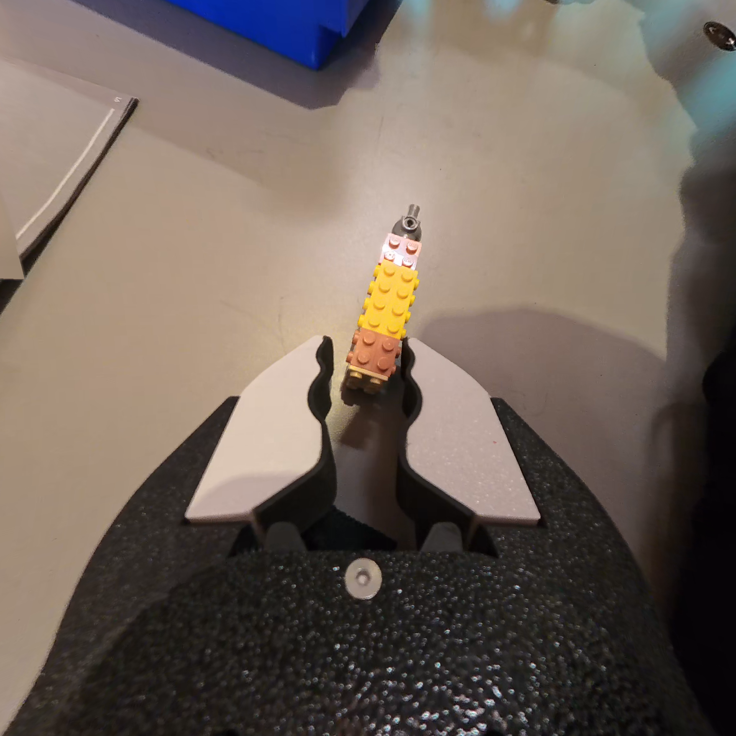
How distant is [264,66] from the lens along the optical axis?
0.615 ft

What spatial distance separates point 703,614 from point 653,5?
1.491 ft

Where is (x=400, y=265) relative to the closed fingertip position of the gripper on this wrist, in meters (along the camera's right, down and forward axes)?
(0.016, -0.035, -0.002)

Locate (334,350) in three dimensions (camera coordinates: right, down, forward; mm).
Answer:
(-16, -8, 150)

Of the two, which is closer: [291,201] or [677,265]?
[291,201]

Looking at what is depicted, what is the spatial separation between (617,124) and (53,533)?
1.299 ft

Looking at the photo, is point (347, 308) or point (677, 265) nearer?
point (347, 308)

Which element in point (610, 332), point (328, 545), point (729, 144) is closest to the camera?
point (328, 545)

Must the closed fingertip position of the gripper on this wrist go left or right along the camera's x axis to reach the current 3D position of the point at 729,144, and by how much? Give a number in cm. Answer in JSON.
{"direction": "right", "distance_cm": 27.6}

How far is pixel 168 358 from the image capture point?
13.8 cm

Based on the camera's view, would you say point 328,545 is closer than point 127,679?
No

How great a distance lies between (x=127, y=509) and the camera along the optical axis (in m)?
0.062

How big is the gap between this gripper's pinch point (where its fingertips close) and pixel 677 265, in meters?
0.213

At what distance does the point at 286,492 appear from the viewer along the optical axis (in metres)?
0.065

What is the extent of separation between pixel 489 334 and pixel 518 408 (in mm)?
41

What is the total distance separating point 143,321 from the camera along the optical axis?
0.460 feet

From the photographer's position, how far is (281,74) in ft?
0.616

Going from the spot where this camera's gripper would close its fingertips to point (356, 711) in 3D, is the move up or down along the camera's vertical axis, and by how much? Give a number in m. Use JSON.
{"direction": "down", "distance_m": 0.053}

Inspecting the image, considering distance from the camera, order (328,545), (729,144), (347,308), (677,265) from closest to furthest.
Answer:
(328,545)
(347,308)
(677,265)
(729,144)

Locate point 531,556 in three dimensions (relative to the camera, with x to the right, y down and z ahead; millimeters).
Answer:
(29, 34, 56)

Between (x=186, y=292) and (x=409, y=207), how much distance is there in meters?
0.127

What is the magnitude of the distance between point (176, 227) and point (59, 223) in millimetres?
50

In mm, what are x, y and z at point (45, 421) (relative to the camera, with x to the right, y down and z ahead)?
(-130, 22, 124)

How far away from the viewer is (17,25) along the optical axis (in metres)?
0.168

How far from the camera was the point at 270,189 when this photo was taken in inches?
6.57

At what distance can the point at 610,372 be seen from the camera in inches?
6.71

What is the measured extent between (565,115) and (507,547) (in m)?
0.288
